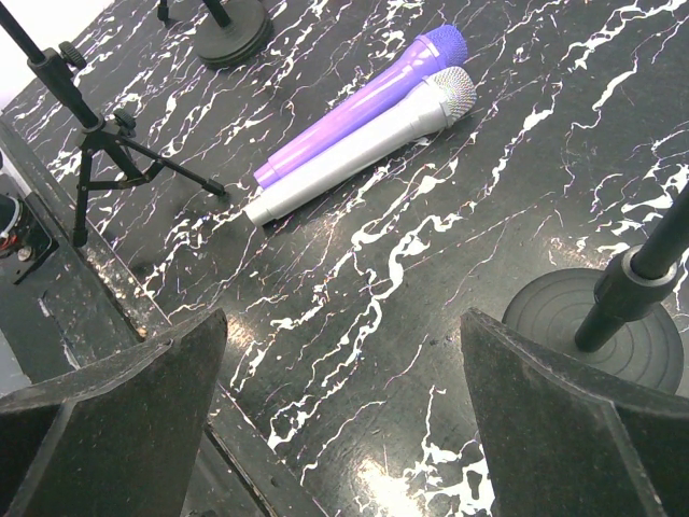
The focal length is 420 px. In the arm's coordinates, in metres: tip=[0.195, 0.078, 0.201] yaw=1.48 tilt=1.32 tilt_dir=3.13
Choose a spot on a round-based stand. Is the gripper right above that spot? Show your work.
Round-based stand: at (644, 354)
Where the gripper would land: (420, 393)
Offset right in the picture ≈ 0.145 m
Offset up in the picture ≈ 0.014 m
Picture right, in the arm's axes = (cos(yaw), sin(yaw)) = (cos(1.48), sin(1.48)) = (0.091, 0.996)
Picture up, in the arm's axes = (-sin(yaw), cos(yaw)) = (-0.996, 0.091)
Move = offset right × picture right + offset up × picture up = 0.145 × (0.091, 0.996) + 0.014 × (-0.996, 0.091) = (-0.001, 0.146) m
Target = tip + move = (0.195, 0.078) + (-0.001, 0.146) = (0.194, 0.224) m
Length of the move = √((-0.001)² + 0.146²) = 0.146 m
Lined up (within 0.02 m)? 0.146 ≥ 0.02, so no
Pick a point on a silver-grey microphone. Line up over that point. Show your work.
Silver-grey microphone: at (446, 94)
Where the gripper would land: (420, 393)
Offset right in the picture ≈ 0.047 m
Offset up in the picture ≈ 0.237 m
Picture right, in the arm's axes = (cos(yaw), sin(yaw)) = (cos(1.48), sin(1.48)) = (0.091, 0.996)
Picture up, in the arm's axes = (-sin(yaw), cos(yaw)) = (-0.996, 0.091)
Move = offset right × picture right + offset up × picture up = 0.047 × (0.091, 0.996) + 0.237 × (-0.996, 0.091) = (-0.232, 0.068) m
Target = tip + move = (0.195, 0.078) + (-0.232, 0.068) = (-0.037, 0.146) m
Length of the move = √((-0.232)² + 0.068²) = 0.242 m
Lined up before moving (within 0.02 m)? 0.242 ≥ 0.02, so no
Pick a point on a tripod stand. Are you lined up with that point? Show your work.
Tripod stand: at (103, 135)
Where the gripper would land: (420, 393)
Offset right in the picture ≈ -0.243 m
Offset up in the picture ≈ 0.212 m
Picture right, in the arm's axes = (cos(yaw), sin(yaw)) = (cos(1.48), sin(1.48)) = (0.091, 0.996)
Picture up, in the arm's axes = (-sin(yaw), cos(yaw)) = (-0.996, 0.091)
Move = offset right × picture right + offset up × picture up = -0.243 × (0.091, 0.996) + 0.212 × (-0.996, 0.091) = (-0.233, -0.223) m
Target = tip + move = (0.195, 0.078) + (-0.233, -0.223) = (-0.038, -0.145) m
Length of the move = √((-0.233)² + (-0.223)²) = 0.323 m
Lined up (within 0.02 m)? 0.323 ≥ 0.02, so no
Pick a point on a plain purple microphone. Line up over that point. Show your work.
Plain purple microphone: at (436, 51)
Where the gripper would land: (420, 393)
Offset right in the picture ≈ 0.044 m
Offset up in the picture ≈ 0.289 m
Picture right, in the arm's axes = (cos(yaw), sin(yaw)) = (cos(1.48), sin(1.48)) = (0.091, 0.996)
Picture up, in the arm's axes = (-sin(yaw), cos(yaw)) = (-0.996, 0.091)
Move = offset right × picture right + offset up × picture up = 0.044 × (0.091, 0.996) + 0.289 × (-0.996, 0.091) = (-0.284, 0.070) m
Target = tip + move = (0.195, 0.078) + (-0.284, 0.070) = (-0.089, 0.148) m
Length of the move = √((-0.284)² + 0.070²) = 0.292 m
Lined up before moving (within 0.02 m)? 0.292 ≥ 0.02, so no
